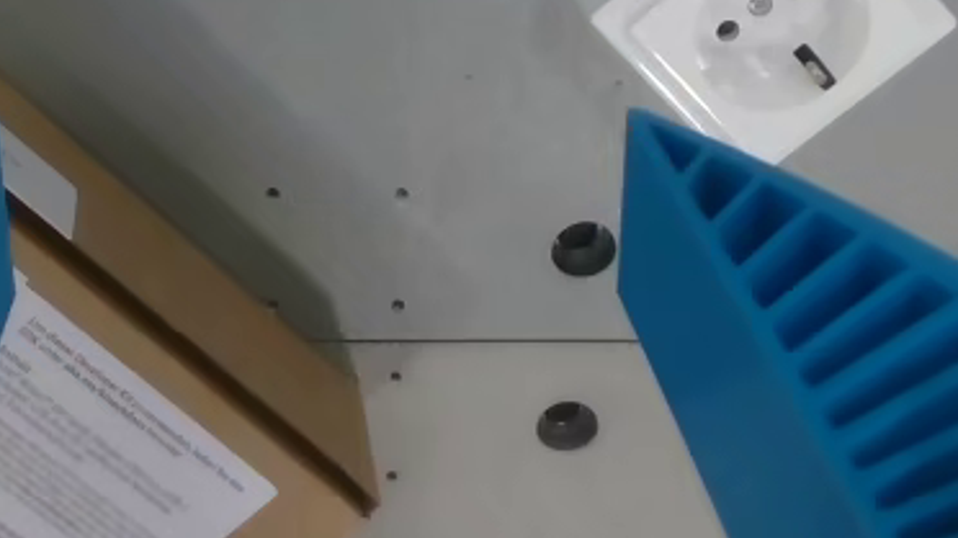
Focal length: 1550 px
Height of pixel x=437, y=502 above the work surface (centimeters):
0.0
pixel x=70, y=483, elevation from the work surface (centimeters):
6.0
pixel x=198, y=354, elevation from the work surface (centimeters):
5.7
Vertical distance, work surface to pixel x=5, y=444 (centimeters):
6.0
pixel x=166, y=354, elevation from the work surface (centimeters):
6.1
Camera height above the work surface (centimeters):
38.4
